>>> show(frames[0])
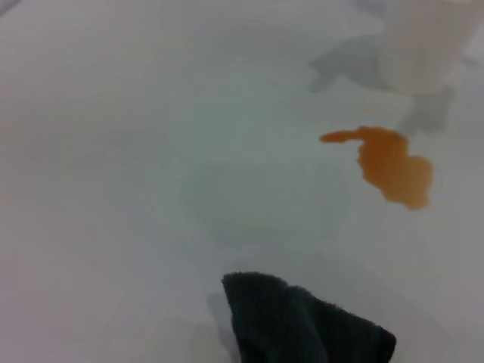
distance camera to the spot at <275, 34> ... 38.9 cm
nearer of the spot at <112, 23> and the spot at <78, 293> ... the spot at <78, 293>
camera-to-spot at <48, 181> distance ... 27.6 cm
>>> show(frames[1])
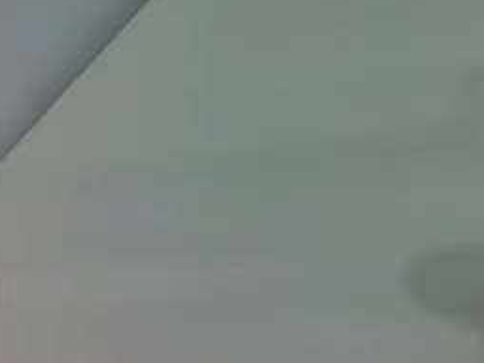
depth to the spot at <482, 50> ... 66.9 cm
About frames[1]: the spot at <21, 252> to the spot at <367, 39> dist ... 26.1 cm
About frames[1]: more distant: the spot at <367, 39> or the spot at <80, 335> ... the spot at <367, 39>
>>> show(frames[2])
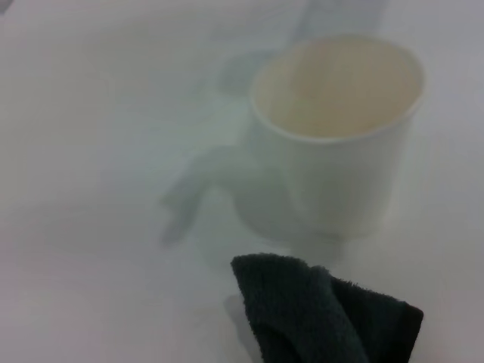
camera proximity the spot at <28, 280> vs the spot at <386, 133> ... the spot at <386, 133>
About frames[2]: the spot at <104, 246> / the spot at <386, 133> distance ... 16.6 cm
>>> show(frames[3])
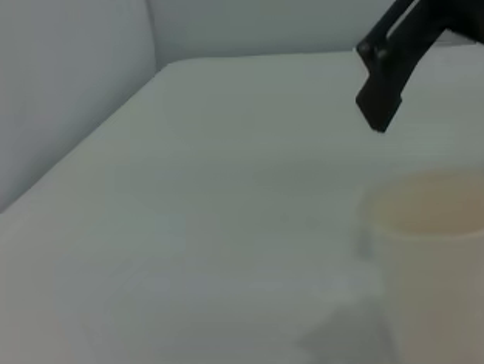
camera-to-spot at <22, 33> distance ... 72.3 cm
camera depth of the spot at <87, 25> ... 82.2 cm
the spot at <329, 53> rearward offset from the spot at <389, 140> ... 21.6 cm
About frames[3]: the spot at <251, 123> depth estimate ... 78.0 cm
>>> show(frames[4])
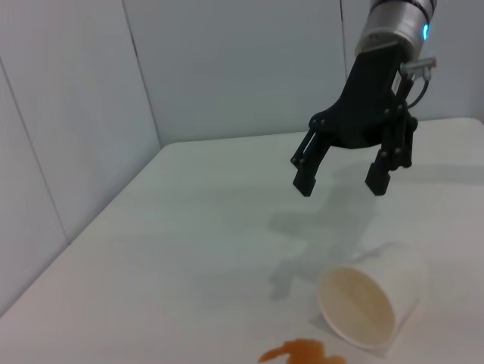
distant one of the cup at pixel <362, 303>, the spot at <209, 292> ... the spot at <209, 292>
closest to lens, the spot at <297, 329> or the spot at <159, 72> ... the spot at <297, 329>
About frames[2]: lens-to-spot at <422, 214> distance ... 23.7 cm
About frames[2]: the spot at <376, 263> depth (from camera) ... 22.5 cm
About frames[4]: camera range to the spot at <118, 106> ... 79.5 cm
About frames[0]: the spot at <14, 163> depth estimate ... 28.5 cm
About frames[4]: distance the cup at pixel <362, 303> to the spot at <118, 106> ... 55.9 cm
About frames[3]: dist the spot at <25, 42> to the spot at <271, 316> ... 33.7 cm
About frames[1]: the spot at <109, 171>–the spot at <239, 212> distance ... 9.9 cm
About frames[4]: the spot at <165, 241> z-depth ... 59.0 cm
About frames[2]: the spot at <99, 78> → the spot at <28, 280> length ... 18.1 cm
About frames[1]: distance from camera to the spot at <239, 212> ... 56.8 cm
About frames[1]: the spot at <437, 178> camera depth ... 55.7 cm
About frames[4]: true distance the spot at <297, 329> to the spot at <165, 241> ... 23.7 cm
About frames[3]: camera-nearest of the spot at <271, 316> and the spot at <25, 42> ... the spot at <271, 316>
